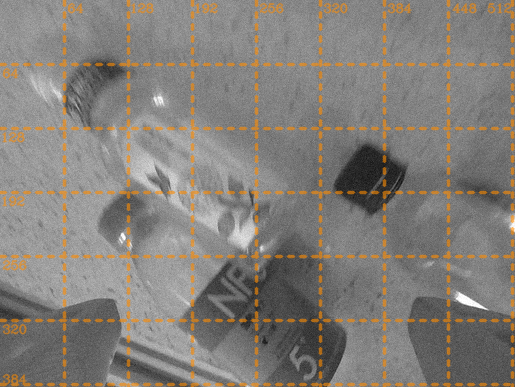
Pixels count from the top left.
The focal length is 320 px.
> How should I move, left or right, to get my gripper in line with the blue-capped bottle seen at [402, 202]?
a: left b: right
b
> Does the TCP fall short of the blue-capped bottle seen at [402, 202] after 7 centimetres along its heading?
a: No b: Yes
b
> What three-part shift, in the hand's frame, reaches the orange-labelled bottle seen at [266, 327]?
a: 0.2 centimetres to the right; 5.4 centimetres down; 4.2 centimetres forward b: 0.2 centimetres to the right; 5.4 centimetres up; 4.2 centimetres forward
a
